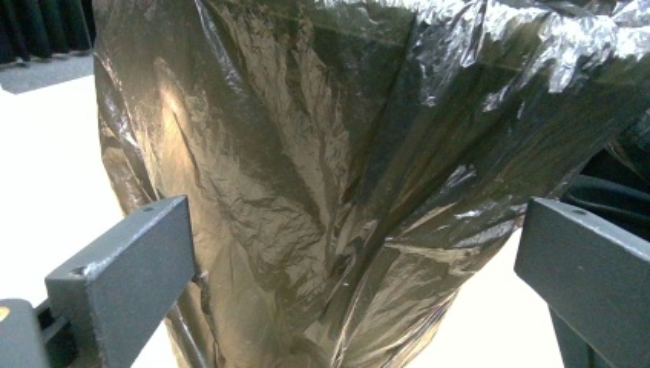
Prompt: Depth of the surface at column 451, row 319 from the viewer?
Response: Looking through the camera, the surface at column 451, row 319 is about 25 centimeters away.

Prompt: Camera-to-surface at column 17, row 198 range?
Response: The picture puts the surface at column 17, row 198 at a depth of 27 centimeters.

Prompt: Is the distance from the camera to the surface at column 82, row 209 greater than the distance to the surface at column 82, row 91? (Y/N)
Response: N

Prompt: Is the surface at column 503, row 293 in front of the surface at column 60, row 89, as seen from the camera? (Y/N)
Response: Y

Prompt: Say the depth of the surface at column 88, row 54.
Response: The surface at column 88, row 54 is at a depth of 224 centimeters.

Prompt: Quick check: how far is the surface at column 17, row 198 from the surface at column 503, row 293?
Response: The vector from the surface at column 17, row 198 to the surface at column 503, row 293 has a length of 41 centimeters.

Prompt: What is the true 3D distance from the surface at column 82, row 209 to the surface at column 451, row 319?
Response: The surface at column 82, row 209 and the surface at column 451, row 319 are 30 centimeters apart.

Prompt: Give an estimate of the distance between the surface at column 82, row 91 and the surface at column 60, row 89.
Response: Going straight from the surface at column 82, row 91 to the surface at column 60, row 89 covers 2 centimeters.

